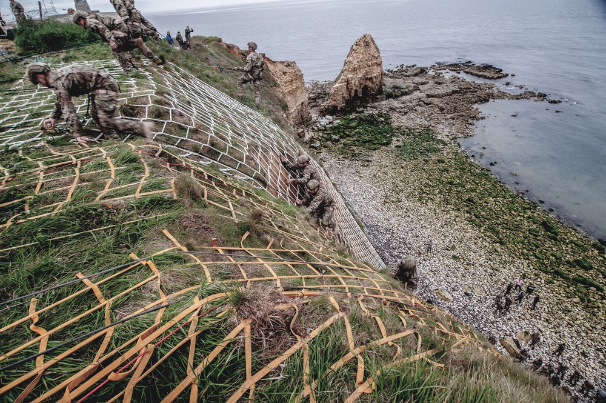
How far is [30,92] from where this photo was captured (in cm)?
632

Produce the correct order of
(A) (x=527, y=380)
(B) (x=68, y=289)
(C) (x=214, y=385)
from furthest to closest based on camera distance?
1. (A) (x=527, y=380)
2. (B) (x=68, y=289)
3. (C) (x=214, y=385)

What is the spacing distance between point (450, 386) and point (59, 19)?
22.5 m

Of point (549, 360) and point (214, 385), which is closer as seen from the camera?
point (214, 385)

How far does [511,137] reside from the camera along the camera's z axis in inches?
821

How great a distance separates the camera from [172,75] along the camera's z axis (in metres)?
7.82

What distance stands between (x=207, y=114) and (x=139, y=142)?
9.66 feet

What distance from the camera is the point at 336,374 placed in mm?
1738

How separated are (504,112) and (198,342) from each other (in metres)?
31.8

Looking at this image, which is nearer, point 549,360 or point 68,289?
point 68,289

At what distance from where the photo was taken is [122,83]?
6.09 m

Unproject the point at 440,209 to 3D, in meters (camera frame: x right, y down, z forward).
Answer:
(6.52, 0.37, 12.64)

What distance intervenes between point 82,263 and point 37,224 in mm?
716

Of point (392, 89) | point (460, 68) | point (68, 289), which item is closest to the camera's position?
point (68, 289)

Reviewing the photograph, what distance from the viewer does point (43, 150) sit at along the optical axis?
12.2 feet

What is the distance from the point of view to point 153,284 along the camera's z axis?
2.08 meters

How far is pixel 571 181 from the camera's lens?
16.2 m

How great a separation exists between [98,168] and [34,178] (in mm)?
593

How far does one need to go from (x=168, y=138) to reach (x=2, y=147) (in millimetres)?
2184

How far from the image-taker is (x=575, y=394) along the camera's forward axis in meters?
6.64

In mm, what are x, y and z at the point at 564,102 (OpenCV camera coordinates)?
(26903, -10225, 27391)

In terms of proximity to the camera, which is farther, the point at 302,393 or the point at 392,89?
the point at 392,89

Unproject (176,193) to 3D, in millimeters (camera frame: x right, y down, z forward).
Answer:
(-1502, -93, 3150)
